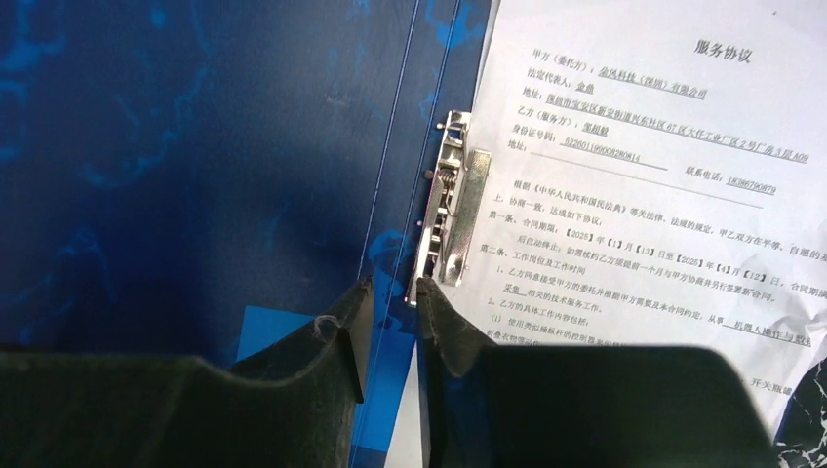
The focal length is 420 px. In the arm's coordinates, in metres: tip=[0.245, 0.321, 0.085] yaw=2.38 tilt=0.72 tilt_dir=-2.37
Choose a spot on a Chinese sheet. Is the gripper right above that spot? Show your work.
Chinese sheet: pixel (647, 124)
Going straight down, the gripper lands at: (392, 252)
Error right in the picture ≈ 0.125 m
Error up in the picture ≈ 0.064 m
Picture right, in the arm's axes = (cos(yaw), sin(yaw)) = (cos(2.38), sin(2.38)) = (-0.724, 0.690)
Picture up, in the arm's axes = (-sin(yaw), cos(yaw)) = (-0.690, -0.724)
Move = error right × picture right + error up × picture up = 0.125 × (-0.724, 0.690) + 0.064 × (-0.690, -0.724) = (-0.135, 0.040) m
Target = tip + move = (0.245, 0.321) + (-0.135, 0.040) = (0.110, 0.361) m
Distance to move = √((-0.135)² + 0.040²) = 0.141 m
Lined up (within 0.02 m)? 0.141 ≥ 0.02, so no
